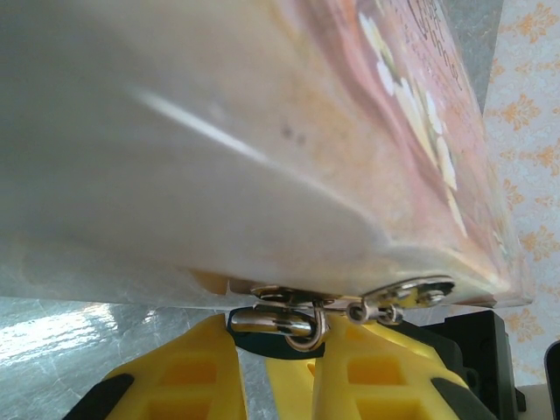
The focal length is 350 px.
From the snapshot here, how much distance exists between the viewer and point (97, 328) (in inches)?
6.51

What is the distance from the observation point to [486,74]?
1.691ft

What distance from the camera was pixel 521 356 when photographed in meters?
0.58

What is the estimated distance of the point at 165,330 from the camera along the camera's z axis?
193 mm

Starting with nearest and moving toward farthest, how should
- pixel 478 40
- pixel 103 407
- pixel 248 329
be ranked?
1. pixel 103 407
2. pixel 248 329
3. pixel 478 40

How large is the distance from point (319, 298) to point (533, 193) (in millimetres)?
640

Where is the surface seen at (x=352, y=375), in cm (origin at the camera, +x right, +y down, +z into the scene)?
(1.6, 3.5, 7.2)

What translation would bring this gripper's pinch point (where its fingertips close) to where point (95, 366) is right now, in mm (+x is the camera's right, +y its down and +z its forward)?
(-90, 42, 74)

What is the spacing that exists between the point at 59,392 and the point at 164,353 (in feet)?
0.42

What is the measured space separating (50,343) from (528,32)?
75.0 cm

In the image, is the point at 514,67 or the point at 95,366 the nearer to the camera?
the point at 95,366

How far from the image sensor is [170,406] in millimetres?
59

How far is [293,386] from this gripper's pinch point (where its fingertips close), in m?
0.04

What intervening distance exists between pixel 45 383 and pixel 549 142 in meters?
0.70

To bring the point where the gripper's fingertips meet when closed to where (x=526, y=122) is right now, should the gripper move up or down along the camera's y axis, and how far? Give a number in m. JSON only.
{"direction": "up", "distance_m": 0.183}

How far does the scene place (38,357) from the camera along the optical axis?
0.490 ft

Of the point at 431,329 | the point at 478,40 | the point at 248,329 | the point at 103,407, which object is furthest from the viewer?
the point at 478,40

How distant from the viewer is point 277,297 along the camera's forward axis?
0.254 ft

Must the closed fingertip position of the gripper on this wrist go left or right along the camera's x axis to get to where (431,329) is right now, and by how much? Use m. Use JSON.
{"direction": "right", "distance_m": 0.075}

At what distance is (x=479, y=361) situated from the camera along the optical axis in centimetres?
14.3

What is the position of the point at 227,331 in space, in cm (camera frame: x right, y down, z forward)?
(-1.2, 2.9, 8.3)

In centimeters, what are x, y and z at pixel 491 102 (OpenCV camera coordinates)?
(38.1, -19.1, 60.3)

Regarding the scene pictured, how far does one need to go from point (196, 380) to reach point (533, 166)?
0.67 metres

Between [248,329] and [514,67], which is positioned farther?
[514,67]

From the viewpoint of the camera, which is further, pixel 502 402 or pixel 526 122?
pixel 526 122

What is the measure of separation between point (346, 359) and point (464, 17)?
48.7cm

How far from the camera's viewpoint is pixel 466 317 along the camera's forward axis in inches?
6.23
